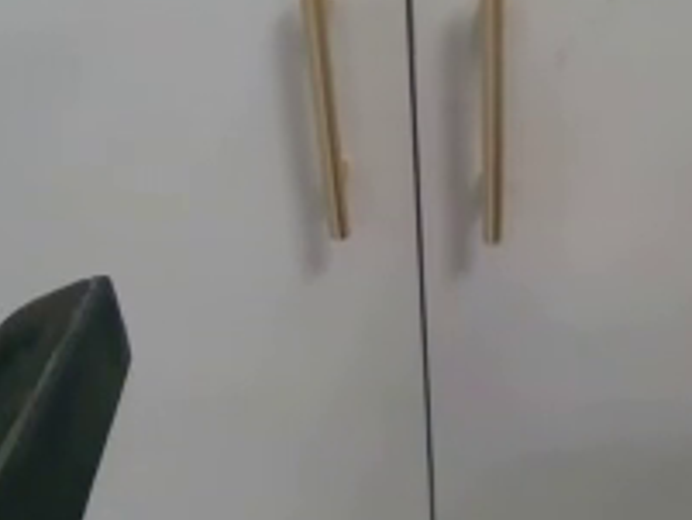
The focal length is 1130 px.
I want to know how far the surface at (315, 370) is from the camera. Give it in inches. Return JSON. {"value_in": 28.1}
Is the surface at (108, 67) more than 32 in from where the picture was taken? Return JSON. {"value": false}
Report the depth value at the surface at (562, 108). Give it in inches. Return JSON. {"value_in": 22.4}
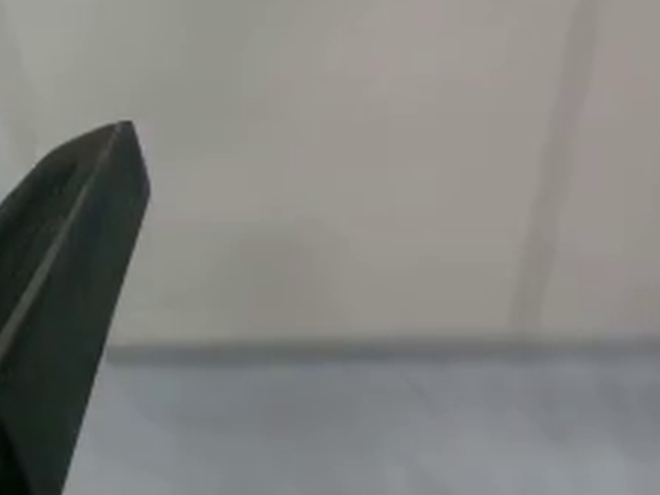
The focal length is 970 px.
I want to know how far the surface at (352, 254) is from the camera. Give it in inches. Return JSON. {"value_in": 33.4}
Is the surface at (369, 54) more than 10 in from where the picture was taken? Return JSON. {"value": true}
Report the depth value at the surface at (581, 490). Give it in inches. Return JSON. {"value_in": 38.3}
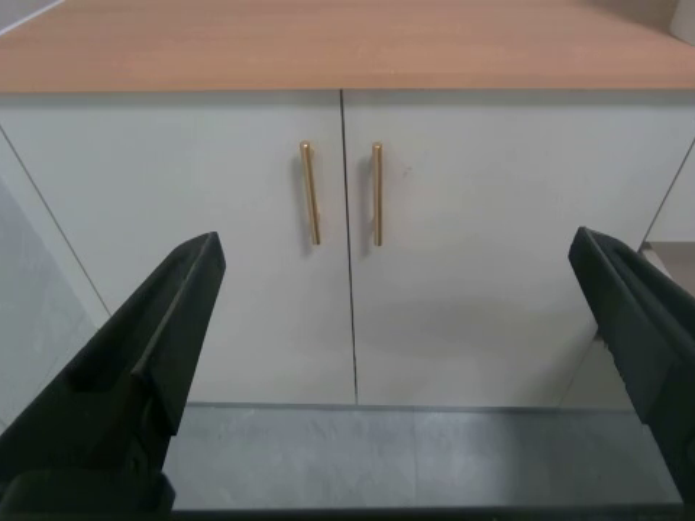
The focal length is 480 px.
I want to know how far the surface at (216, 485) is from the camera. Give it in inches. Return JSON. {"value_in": 39.2}
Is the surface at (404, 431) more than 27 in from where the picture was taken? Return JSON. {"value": true}
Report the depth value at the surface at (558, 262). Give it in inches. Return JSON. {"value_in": 26.4}
